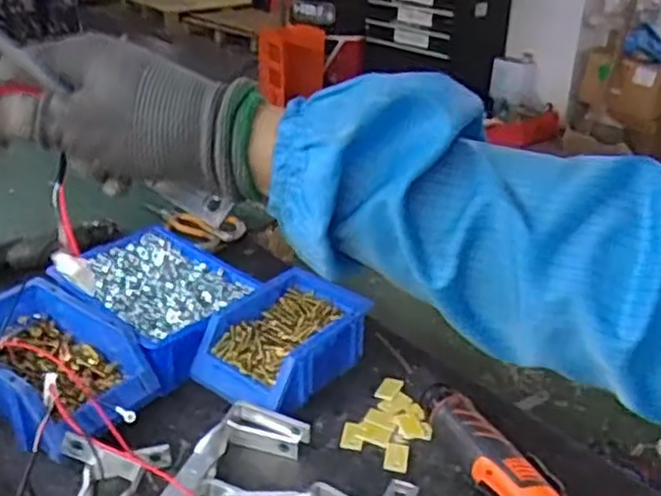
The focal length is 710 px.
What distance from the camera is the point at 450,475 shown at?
0.596 m

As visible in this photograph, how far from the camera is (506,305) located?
0.324m

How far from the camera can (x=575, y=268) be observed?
30.8cm

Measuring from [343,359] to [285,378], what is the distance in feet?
0.270

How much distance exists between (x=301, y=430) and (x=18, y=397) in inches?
9.19

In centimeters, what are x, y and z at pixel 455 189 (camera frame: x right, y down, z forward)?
(5.7, -2.7, 32.6)

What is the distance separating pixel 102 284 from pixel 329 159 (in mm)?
491

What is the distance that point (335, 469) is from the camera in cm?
59.6

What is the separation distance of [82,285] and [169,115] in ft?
1.471

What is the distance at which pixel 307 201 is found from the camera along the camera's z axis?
320mm

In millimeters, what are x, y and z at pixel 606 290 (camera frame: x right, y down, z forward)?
(115, 18, 305)

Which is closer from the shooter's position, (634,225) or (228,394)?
(634,225)

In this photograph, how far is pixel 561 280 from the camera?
1.010 ft

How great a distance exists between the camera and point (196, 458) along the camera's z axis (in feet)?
1.846

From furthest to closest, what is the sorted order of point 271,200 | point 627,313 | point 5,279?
1. point 5,279
2. point 271,200
3. point 627,313

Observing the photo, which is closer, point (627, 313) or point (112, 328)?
point (627, 313)

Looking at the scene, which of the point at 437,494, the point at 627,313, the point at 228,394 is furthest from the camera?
the point at 228,394

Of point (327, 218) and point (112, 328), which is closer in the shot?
point (327, 218)

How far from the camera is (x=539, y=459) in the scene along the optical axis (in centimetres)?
60.9

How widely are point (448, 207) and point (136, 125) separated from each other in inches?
5.79

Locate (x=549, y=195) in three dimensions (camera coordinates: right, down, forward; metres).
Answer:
(0.095, -0.023, 0.316)

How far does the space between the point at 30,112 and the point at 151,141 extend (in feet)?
0.205

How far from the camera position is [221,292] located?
73.0cm
